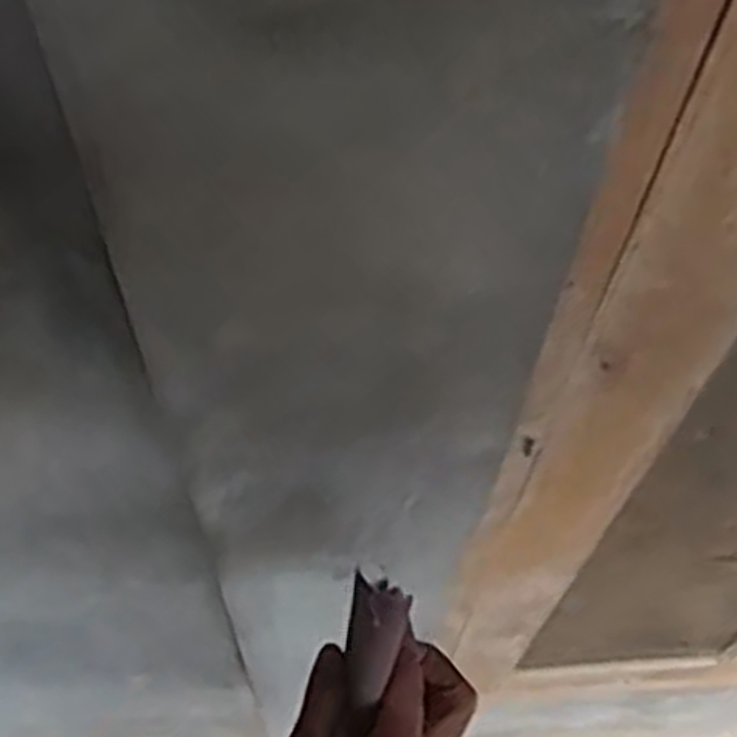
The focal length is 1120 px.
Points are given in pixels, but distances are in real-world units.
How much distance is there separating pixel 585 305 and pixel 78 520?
35.5 centimetres

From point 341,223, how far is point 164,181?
6.5 cm

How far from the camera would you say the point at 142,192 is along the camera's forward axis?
366 mm

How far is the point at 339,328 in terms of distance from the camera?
459 millimetres

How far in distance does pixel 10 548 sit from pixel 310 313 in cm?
39.0

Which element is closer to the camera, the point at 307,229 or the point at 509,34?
the point at 509,34

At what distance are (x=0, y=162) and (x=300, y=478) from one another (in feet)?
0.865

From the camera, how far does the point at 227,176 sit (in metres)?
0.364

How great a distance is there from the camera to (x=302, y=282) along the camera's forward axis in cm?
42.7

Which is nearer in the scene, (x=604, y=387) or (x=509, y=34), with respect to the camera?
(x=509, y=34)

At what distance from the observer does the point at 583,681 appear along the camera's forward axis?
1.294 metres

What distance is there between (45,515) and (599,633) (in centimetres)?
166.9

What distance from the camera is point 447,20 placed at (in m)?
0.315

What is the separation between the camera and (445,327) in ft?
1.523

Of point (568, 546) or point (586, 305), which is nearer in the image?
point (586, 305)

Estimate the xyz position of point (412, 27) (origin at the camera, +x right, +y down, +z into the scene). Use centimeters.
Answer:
(1.1, -9.1, 31.5)

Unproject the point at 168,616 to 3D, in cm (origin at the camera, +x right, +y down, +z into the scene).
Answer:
(-16.9, 21.1, 92.8)

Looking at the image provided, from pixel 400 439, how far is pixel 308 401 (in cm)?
6.6

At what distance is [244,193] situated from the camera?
0.373 metres

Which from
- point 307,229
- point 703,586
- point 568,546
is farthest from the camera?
point 703,586

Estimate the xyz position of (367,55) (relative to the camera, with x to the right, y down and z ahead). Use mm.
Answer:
(-1, -87, 323)

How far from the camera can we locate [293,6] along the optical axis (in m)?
0.304

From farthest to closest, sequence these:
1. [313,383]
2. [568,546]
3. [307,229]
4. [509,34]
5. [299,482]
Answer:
[568,546] > [299,482] > [313,383] > [307,229] > [509,34]
